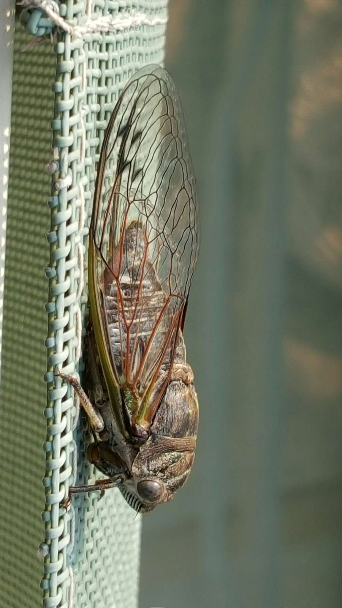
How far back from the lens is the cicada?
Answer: ~12.7 cm
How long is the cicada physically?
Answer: ~5.0 cm
